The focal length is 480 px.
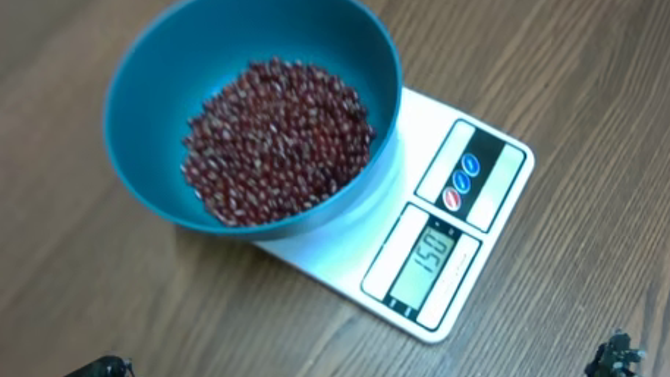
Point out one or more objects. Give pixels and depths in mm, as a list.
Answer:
- scale [474,172]: 319 mm
- bowl [151,85]: 308 mm

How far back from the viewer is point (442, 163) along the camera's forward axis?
12.68 inches

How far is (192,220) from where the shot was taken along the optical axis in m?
0.29

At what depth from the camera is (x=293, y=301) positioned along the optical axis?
31.9cm

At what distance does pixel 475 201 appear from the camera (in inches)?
12.26

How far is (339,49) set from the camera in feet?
1.06

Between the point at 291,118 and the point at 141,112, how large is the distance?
91 mm

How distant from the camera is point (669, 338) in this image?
273mm

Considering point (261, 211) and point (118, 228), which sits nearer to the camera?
point (261, 211)

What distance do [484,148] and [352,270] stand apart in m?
0.12

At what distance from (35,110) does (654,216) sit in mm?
492

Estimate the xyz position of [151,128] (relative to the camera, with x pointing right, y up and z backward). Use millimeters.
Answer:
(-114, 37, -308)

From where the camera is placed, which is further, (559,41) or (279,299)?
(559,41)

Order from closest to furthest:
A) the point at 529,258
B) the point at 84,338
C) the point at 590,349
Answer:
the point at 590,349
the point at 529,258
the point at 84,338

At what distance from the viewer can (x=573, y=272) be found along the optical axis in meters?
0.30

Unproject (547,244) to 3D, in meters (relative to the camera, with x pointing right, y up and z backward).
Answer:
(0.143, -0.037, -0.309)

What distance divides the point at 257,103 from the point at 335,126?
0.181ft

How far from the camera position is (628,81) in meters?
0.35
